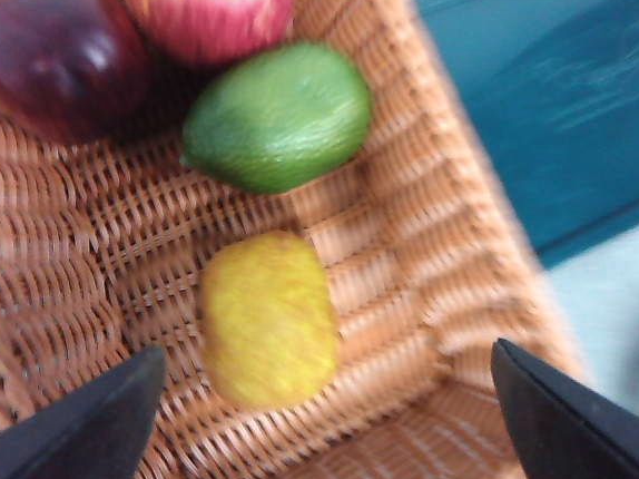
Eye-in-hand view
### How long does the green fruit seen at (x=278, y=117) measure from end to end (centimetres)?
Best guess, 8.1 centimetres.

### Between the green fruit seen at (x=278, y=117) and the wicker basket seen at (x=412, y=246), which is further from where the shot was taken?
The wicker basket, it's more distant.

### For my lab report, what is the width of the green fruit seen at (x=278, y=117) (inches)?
Around 2.1 inches across.

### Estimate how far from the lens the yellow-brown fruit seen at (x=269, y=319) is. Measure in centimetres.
It's 18.8 centimetres away.

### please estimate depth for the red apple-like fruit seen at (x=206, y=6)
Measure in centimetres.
I'd say 18.9 centimetres.

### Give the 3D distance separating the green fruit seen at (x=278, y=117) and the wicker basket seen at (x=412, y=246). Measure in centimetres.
Looks like 8.7 centimetres.

